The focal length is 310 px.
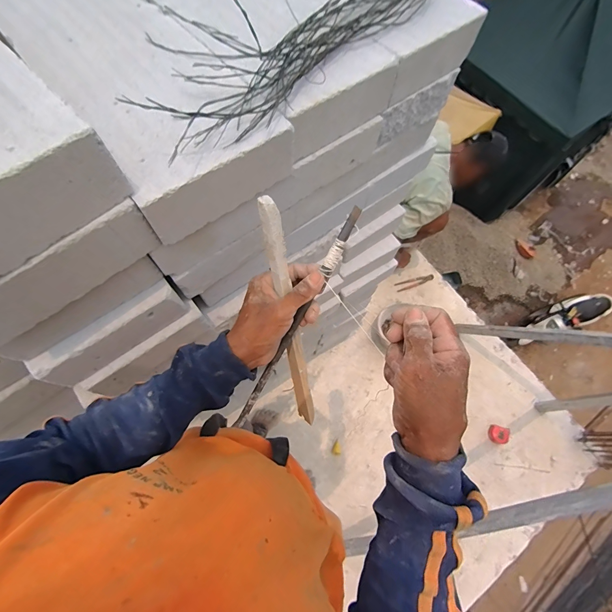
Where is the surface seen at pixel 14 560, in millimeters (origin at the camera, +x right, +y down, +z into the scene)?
(-147, 128, 157)

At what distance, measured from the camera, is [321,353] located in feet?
4.954

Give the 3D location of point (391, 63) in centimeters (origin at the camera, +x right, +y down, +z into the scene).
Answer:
(11.8, -33.3, 42.8)

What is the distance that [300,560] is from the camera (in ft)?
0.846

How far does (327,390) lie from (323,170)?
116.9cm

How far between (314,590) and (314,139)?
48.5 cm

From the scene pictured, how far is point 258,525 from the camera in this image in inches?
10.55

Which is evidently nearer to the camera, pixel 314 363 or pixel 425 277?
pixel 314 363

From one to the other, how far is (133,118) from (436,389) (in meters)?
0.430

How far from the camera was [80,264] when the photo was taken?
0.320 metres

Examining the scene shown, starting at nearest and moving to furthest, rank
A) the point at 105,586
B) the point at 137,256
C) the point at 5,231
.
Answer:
the point at 105,586 < the point at 5,231 < the point at 137,256

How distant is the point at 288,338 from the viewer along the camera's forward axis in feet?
1.231

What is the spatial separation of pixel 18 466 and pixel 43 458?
0.078 feet

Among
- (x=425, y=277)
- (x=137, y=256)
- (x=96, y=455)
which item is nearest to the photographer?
(x=96, y=455)

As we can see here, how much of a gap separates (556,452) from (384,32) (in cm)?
181.3

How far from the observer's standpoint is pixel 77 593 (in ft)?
0.499

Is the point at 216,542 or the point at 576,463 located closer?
the point at 216,542

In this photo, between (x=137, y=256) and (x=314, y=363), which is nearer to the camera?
(x=137, y=256)

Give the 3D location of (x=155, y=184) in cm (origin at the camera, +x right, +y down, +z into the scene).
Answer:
(-15.8, -12.7, 32.7)

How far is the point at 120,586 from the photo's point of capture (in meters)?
0.162

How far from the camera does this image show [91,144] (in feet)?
0.844

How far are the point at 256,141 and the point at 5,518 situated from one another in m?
0.372

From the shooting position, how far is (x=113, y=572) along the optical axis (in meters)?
0.166
